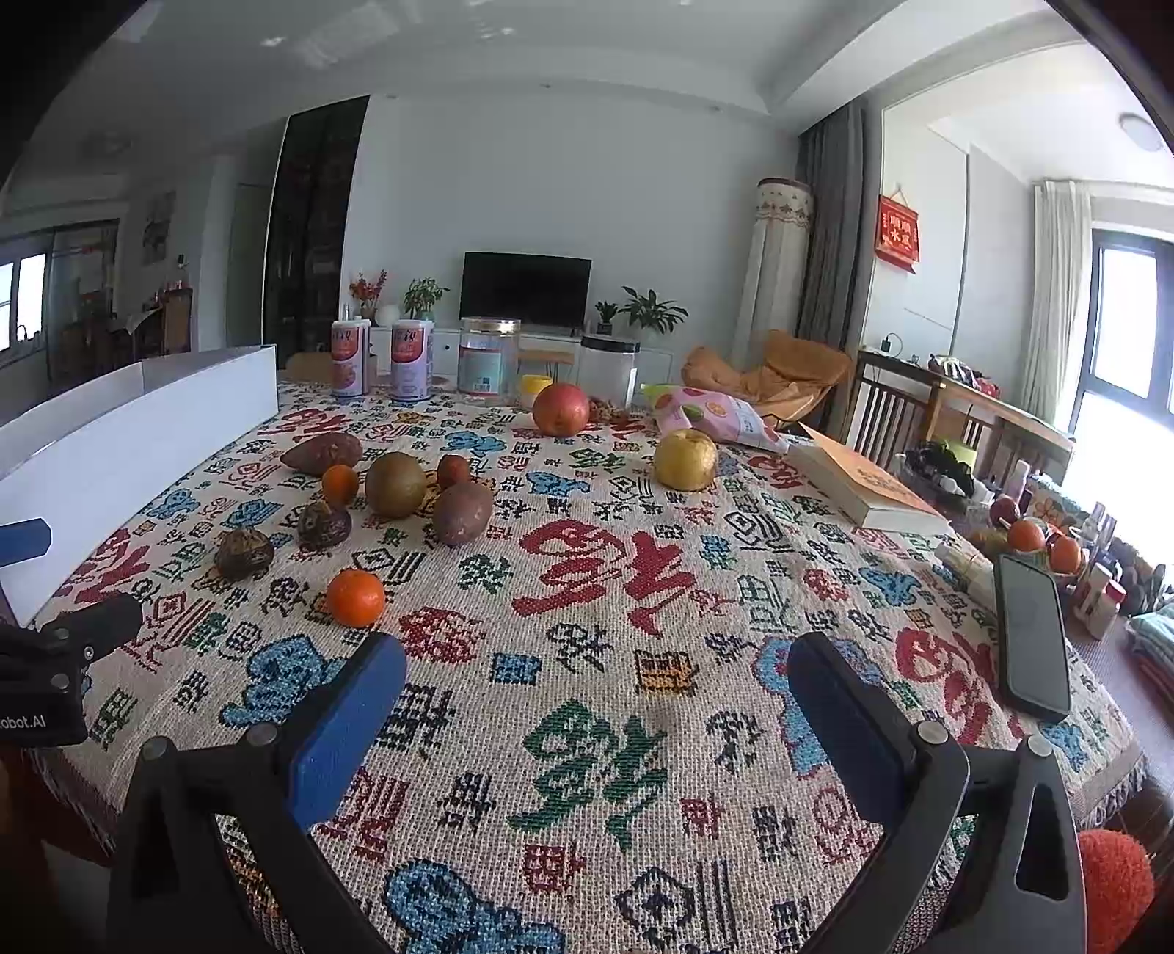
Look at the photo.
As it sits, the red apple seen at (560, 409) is 5.6 cm tall.
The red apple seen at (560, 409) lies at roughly 51.3 cm from the camera.
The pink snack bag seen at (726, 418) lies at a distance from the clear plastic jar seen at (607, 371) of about 17.6 cm.
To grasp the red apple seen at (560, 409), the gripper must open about 6.7 cm.
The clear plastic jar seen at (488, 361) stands 12.0 cm high.
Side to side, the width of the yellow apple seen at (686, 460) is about 6.1 cm.
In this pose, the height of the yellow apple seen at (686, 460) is 4.9 cm.
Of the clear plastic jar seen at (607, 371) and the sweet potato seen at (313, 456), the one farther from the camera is the clear plastic jar.
